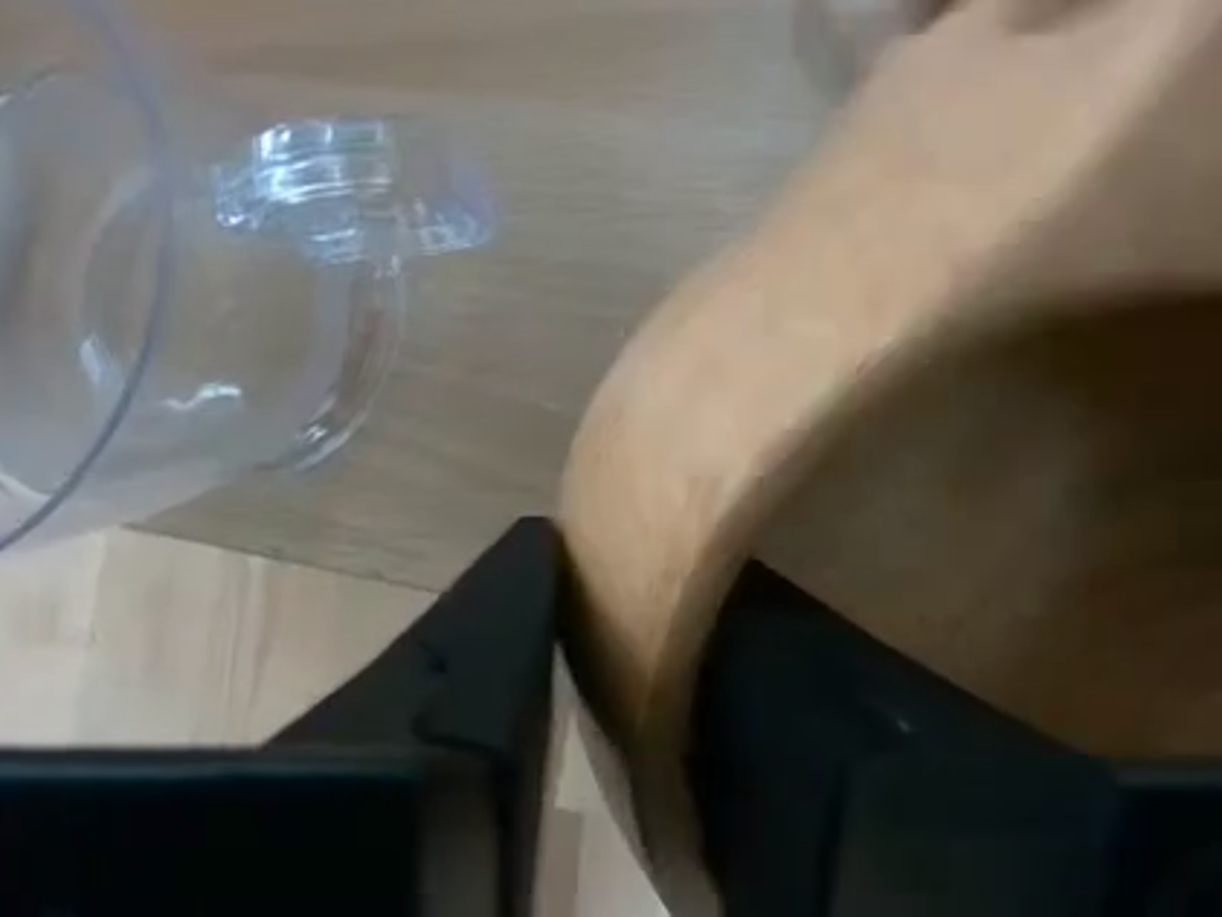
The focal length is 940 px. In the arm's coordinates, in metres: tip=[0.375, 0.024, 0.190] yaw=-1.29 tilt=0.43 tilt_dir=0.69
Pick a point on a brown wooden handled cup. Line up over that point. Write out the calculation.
Brown wooden handled cup: pixel (1055, 425)
Where the gripper would land: (624, 566)
Gap right in the image ≈ 0.053 m
Gap up in the image ≈ 0.016 m
Image right, in the arm's axes = (cos(yaw), sin(yaw)) = (cos(-1.29), sin(-1.29)) = (0.277, -0.961)
Image up, in the arm's axes = (-sin(yaw), cos(yaw)) = (0.961, 0.277)
Move = gap right * image right + gap up * image up = 0.053 * (0.277, -0.961) + 0.016 * (0.961, 0.277) = (0.030, -0.047) m
New position = tip + move = (0.375, 0.024) + (0.030, -0.047) = (0.405, -0.023) m
Length of the move = sqrt(0.030^2 + (-0.047)^2) = 0.056 m
Lined up before moving (within 0.02 m)? 0.056 >= 0.02, so no
